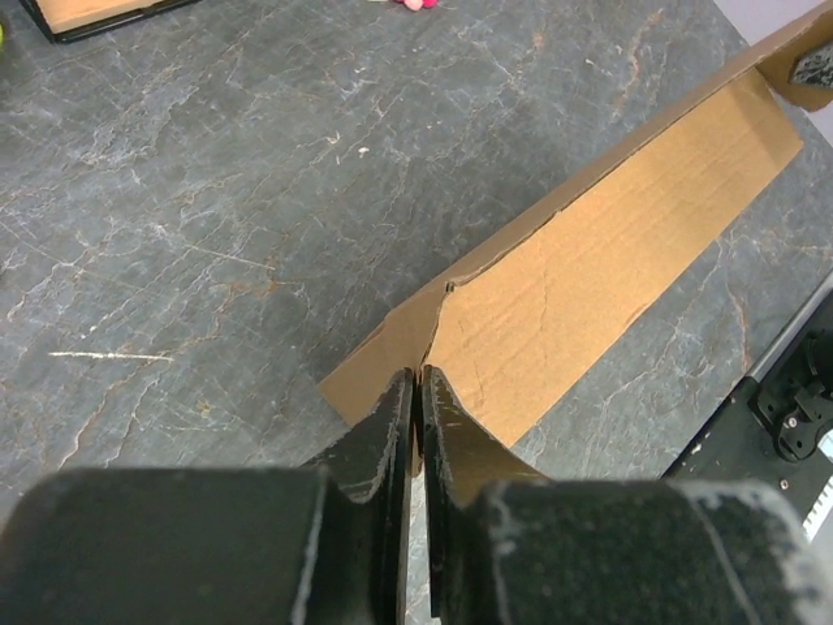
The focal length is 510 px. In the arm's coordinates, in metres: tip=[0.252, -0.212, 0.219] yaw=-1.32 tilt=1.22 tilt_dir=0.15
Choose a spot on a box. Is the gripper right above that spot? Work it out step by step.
Box: at (522, 315)
Spot straight below the gripper: (336, 437)
Error right in the image ≈ 0.048 m
Error up in the image ≈ 0.031 m
Image right, in the arm's axes = (cos(yaw), sin(yaw)) = (cos(-1.32), sin(-1.32)) = (0.248, -0.969)
Image up, in the arm's axes = (-sin(yaw), cos(yaw)) = (0.969, 0.248)
Move = error right × image right + error up × image up = 0.048 × (0.248, -0.969) + 0.031 × (0.969, 0.248) = (0.042, -0.039) m
New position = tip + move = (0.252, -0.212) + (0.042, -0.039) = (0.294, -0.251) m
Distance to move = √(0.042² + (-0.039)²) = 0.057 m
Lined up (within 0.02 m)? 0.057 ≥ 0.02, so no
